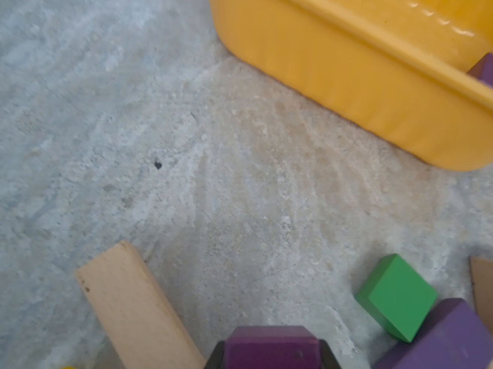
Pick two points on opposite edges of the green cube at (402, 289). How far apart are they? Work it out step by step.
Real size ≈ 3.2 cm
Edges: (379, 324), (415, 271)
Size in the image = √((415 - 379)² + (324 - 271)²) = 64 px
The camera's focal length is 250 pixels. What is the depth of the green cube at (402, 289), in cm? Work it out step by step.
Distance = focal length · real size / size in the image = 250 · 3.2 / 64 = 12.5 cm
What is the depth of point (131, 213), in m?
0.139
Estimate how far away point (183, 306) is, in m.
0.128
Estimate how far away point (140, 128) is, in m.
0.155
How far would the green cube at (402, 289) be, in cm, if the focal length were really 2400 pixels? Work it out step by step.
Distance = focal length · real size / size in the image = 2400 · 3.2 / 64 = 120.0 cm
